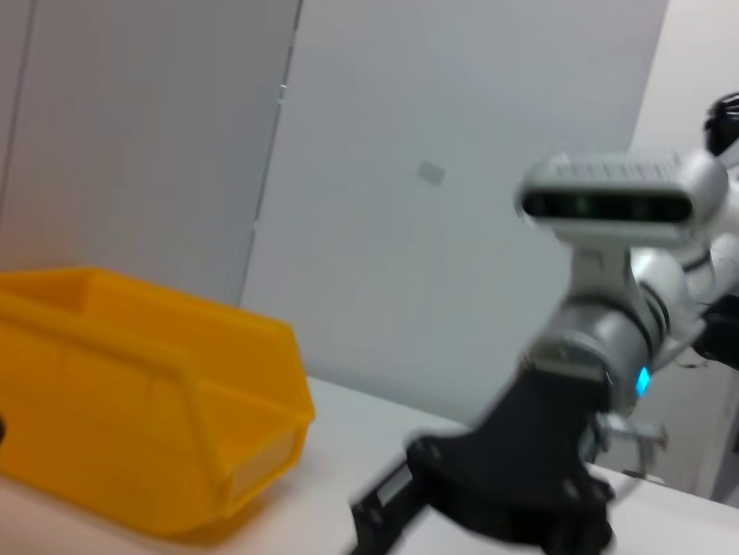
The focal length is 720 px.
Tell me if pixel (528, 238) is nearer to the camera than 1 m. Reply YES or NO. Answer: YES
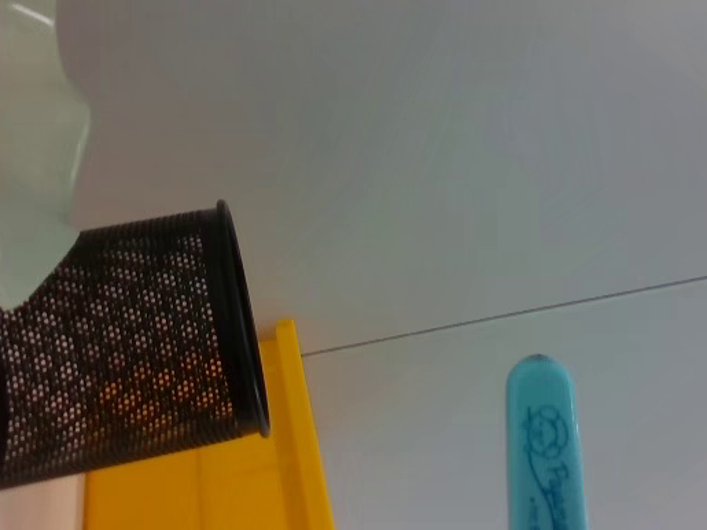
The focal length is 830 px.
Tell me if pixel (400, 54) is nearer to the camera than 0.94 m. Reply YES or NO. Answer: YES
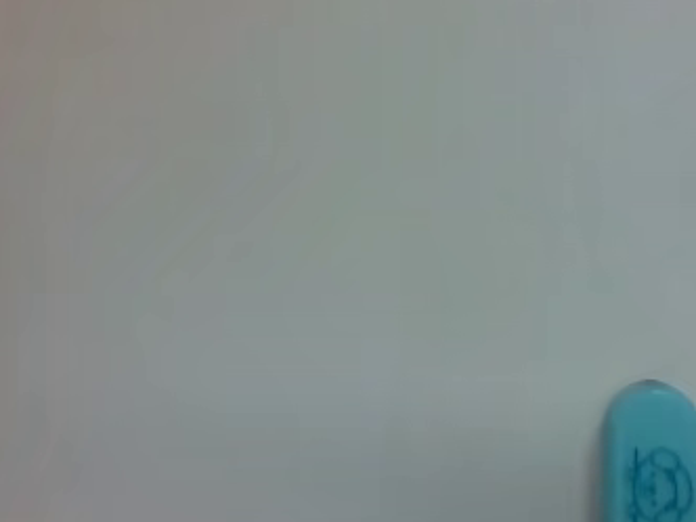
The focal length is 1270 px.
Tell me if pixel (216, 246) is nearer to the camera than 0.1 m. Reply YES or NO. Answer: NO
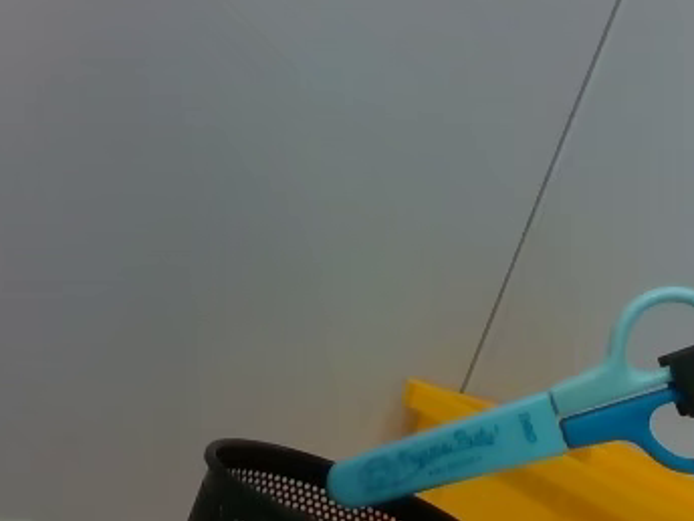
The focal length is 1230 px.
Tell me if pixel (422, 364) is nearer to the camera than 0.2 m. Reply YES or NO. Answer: NO
